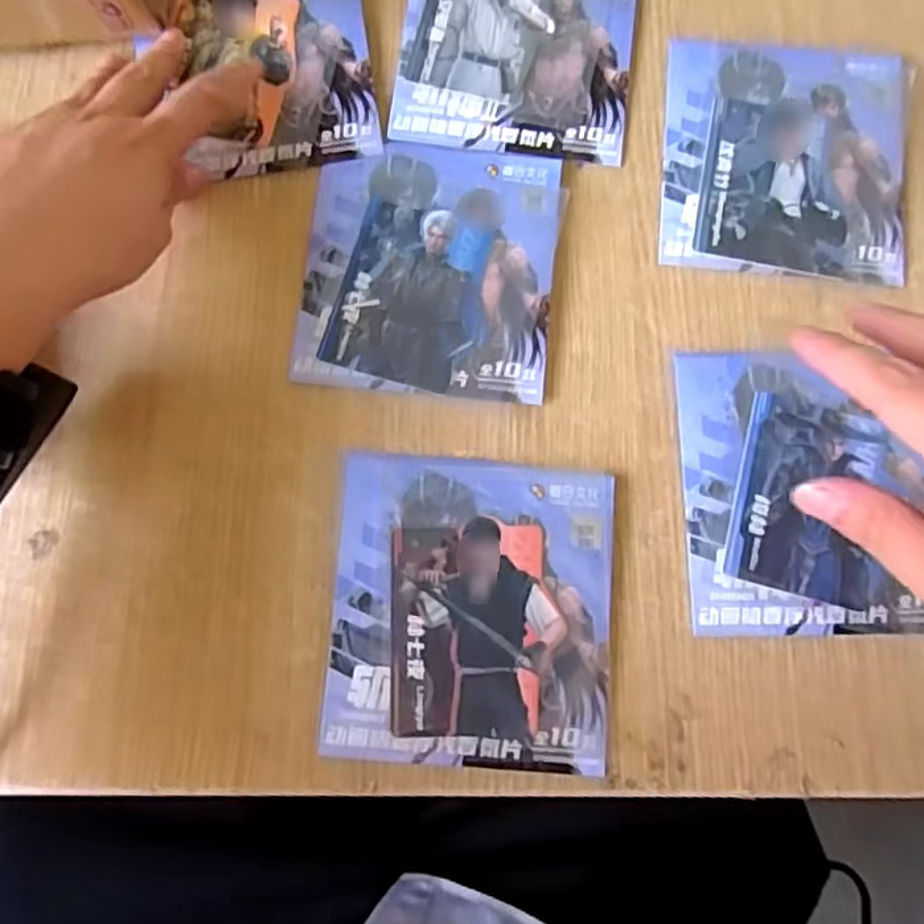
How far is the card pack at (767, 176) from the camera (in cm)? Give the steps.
Endpoints: (662, 163), (904, 163)
Physical span ~ 13.2 cm
Apparent span = 904 - 662 = 242 px
Focal length ~ 750 px
Distance from the camera = focal length * physical span / apparent span = 750 * 13.2 / 242 = 40.9 cm
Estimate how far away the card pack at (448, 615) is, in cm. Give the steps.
Endpoints: (467, 459), (467, 766)
Physical span ~ 14.4 cm
Apparent span = 766 - 459 = 307 px
Distance from the camera = focal length * physical span / apparent span = 750 * 14.4 / 307 = 35.2 cm
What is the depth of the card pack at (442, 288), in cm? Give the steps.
Endpoints: (305, 258), (552, 281)
Physical span ~ 12.9 cm
Apparent span = sqrt((552 - 305)**2 + (281 - 258)**2) = 248 px
Distance from the camera = focal length * physical span / apparent span = 750 * 12.9 / 248 = 39.0 cm
